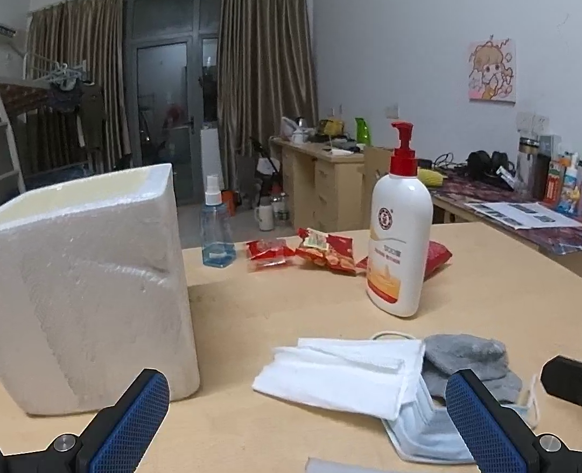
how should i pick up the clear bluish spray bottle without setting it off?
hold its body, not the nozzle
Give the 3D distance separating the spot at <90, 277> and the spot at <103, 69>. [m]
3.76 metres.
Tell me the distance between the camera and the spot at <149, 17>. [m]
2.93 metres.
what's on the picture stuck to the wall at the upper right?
it shows a cartoon girl on a pinkish background.
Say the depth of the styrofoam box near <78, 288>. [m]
0.18 metres.
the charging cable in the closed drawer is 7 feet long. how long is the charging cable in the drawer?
7 feet
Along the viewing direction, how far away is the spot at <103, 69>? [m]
2.83 metres.
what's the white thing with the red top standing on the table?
it's a pump bottle.
